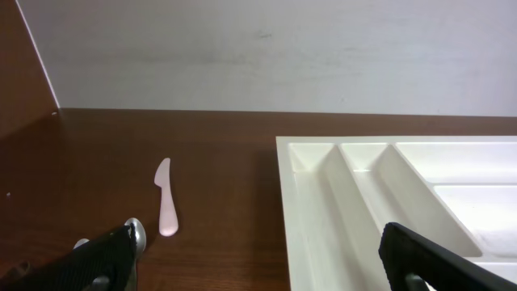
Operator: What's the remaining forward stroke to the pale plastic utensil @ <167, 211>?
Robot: 18.8 cm
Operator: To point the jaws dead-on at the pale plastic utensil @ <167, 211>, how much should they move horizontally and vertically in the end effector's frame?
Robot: left by 11.5 cm, down by 14.6 cm
